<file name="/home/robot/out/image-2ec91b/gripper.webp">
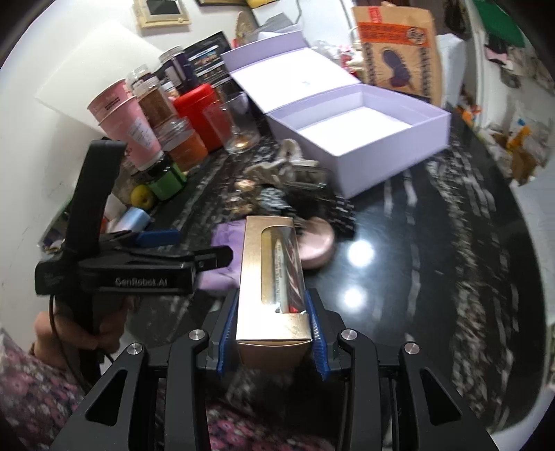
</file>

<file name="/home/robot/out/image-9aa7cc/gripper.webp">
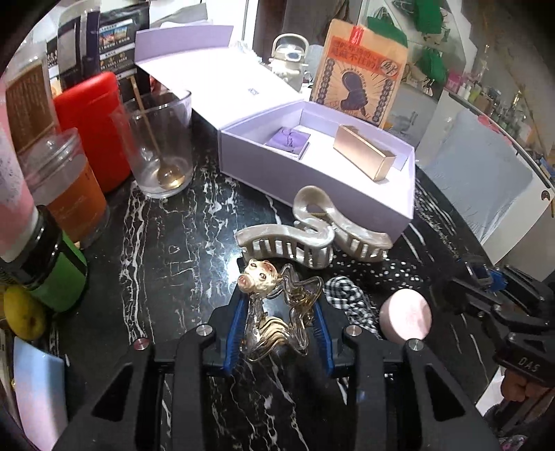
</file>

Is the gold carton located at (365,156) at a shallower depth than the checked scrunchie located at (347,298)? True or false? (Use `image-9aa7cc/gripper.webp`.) false
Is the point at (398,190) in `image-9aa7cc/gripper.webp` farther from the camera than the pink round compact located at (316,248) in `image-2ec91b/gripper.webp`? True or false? true
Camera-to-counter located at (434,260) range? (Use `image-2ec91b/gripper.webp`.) 6.1 in
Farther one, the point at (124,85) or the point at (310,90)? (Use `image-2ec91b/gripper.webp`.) the point at (310,90)
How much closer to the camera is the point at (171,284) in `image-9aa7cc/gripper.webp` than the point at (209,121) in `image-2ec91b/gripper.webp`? 7.2 in
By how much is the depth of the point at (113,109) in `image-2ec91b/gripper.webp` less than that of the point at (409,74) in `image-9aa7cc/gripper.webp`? 48.9 in
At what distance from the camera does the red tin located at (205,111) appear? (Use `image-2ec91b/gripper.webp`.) 12.8 in
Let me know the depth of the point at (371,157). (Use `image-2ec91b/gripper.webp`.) 8.1 in
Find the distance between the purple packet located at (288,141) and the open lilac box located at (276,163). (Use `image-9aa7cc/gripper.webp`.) 4.4 in
